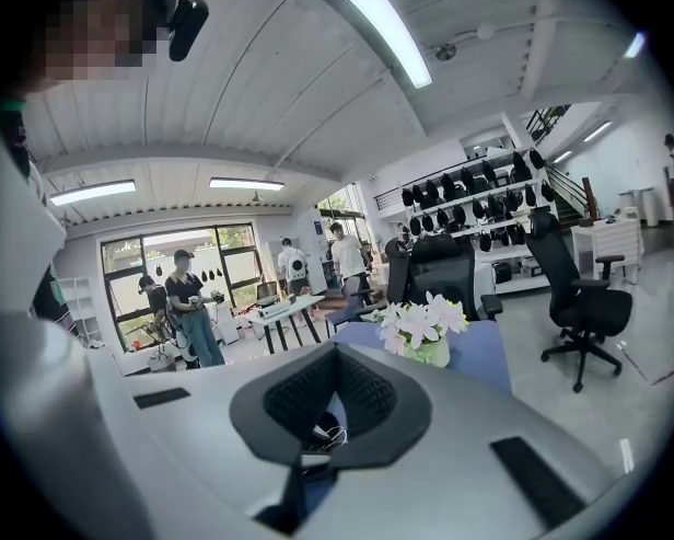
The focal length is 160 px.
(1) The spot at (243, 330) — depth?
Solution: about 308.6 cm
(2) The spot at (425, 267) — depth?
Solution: about 115.6 cm
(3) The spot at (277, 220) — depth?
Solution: about 429.9 cm
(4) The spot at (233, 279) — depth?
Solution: about 368.6 cm
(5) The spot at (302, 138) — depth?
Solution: about 192.1 cm
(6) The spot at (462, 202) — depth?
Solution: about 173.4 cm
